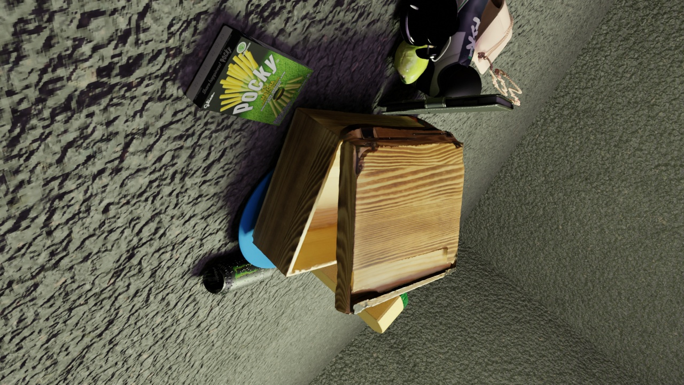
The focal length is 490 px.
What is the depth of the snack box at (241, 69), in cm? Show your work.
Edges: (202, 60), (292, 105)
Physical size ~ 10.9 cm
Size in pixels = sqrt((292 - 202)**2 + (105 - 60)**2) = 101 px
Distance = focal length * physical size / size in pixels = 490 * 10.9 / 101 = 52.9 cm
